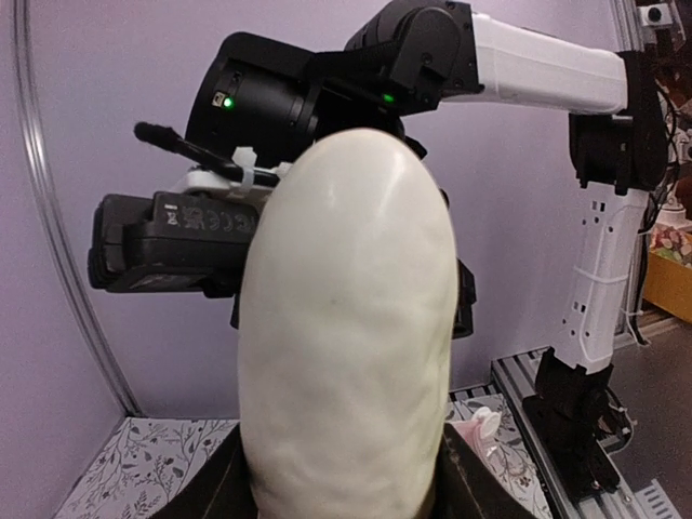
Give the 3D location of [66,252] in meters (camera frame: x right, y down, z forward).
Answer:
(-0.514, -0.004, 0.555)

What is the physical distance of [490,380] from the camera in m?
0.61

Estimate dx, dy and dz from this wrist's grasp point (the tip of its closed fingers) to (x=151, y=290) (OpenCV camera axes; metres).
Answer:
(-0.060, -0.041, 0.011)

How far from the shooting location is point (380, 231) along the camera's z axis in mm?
62

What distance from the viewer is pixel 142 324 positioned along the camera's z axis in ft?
1.98

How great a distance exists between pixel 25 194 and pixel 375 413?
2.367ft

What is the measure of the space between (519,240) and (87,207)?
0.73m

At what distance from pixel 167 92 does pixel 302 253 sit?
0.55 meters

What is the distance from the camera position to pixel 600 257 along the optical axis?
0.29 metres

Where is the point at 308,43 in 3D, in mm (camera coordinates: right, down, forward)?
(-48, -297, 461)

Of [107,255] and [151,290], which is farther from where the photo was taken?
[151,290]

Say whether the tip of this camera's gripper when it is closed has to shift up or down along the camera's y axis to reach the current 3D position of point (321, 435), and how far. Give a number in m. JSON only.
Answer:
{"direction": "up", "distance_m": 0.018}

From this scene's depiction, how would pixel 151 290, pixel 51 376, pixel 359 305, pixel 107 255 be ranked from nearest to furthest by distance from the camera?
pixel 359 305
pixel 107 255
pixel 151 290
pixel 51 376

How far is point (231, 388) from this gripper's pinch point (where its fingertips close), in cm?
61.2

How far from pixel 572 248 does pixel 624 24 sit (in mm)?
395

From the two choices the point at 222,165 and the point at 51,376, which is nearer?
the point at 222,165

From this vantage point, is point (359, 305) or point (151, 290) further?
point (151, 290)

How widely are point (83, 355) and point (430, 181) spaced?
748 millimetres

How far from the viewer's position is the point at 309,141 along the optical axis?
0.18m

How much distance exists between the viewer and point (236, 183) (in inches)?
4.07

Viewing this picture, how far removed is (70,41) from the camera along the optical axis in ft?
1.47

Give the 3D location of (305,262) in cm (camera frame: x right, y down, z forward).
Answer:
(-0.6, 0.1, 6.2)

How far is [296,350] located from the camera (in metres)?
0.06

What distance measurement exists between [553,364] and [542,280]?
0.24 meters

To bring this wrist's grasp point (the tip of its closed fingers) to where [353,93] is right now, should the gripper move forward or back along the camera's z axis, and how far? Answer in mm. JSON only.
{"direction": "forward", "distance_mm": 93}

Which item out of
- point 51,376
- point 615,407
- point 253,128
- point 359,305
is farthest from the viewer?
point 51,376

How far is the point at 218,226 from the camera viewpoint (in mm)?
98
